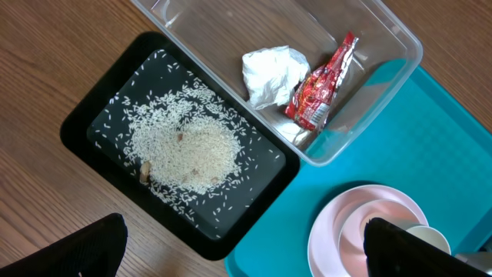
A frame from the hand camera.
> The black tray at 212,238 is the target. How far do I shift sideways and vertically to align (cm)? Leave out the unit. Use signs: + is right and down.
-5.1, 22.0
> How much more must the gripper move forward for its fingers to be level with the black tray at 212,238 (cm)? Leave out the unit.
19.3
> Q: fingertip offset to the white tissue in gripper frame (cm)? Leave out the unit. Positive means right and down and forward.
3.5, -1.7, 24.7
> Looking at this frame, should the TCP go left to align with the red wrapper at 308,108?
no
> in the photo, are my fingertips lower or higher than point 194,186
lower
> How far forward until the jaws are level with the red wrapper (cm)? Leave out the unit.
24.2
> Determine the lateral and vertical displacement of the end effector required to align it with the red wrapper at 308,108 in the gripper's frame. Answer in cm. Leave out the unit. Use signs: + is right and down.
8.0, 3.5
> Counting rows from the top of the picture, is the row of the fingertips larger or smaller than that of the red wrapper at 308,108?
larger
